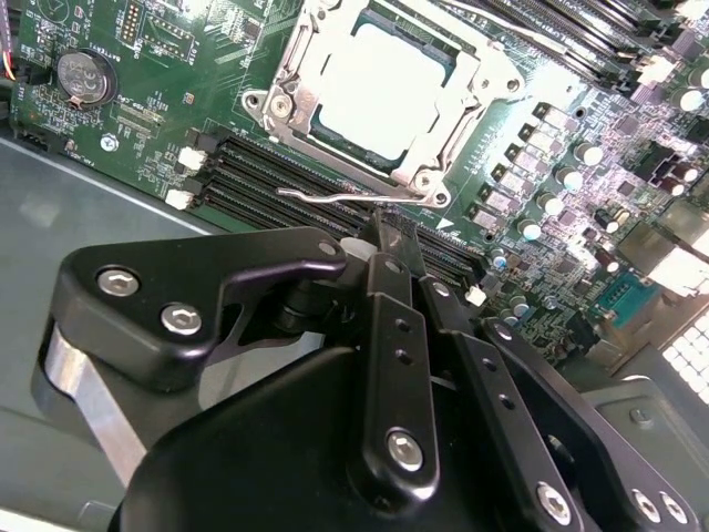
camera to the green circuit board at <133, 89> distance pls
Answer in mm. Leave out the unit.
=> 186
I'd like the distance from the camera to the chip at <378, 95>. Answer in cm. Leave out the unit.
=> 17.7
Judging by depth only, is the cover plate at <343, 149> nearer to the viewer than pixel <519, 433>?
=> No.
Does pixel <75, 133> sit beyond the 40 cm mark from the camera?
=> No.
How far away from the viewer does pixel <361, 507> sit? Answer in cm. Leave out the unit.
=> 5.9
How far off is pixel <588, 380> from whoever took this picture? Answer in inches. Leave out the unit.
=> 8.9
